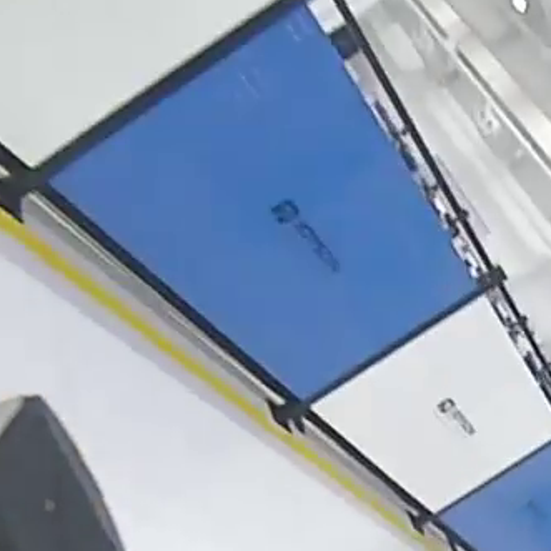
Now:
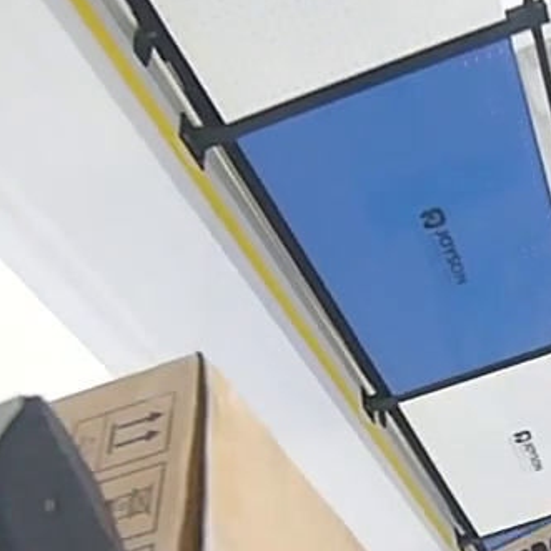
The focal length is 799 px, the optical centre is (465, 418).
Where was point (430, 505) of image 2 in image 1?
[373, 496]
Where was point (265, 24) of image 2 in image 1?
[35, 50]
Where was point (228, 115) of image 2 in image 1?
[32, 159]
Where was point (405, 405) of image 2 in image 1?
[317, 405]
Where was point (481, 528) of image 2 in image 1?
[433, 505]
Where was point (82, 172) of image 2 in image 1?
out of view
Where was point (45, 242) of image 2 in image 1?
out of view
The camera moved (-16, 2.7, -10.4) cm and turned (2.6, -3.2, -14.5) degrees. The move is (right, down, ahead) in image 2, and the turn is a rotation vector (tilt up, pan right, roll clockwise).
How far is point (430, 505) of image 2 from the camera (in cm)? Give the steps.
In image 1: (373, 496)
Lens distortion: small
Without the rotation = (373, 496) rotated by (-2.6, 3.2, 14.5) degrees = (396, 512)
Parallax in x = 396 - 430 = -34 px
Pixels from centre = 396 - 465 = -69 px
Depth = (focal length · move right - pixels from centre · move ahead) / parallax = (799 · (-16) - (-69) · (-10.4)) / (-34) = (-12784 - 717.6) / (-34) = -13501.6 / (-34) = 397.1 cm
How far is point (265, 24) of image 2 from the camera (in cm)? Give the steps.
In image 1: (35, 50)
Lens distortion: too large to triangulate
Estimated depth ≈ 223.1 cm
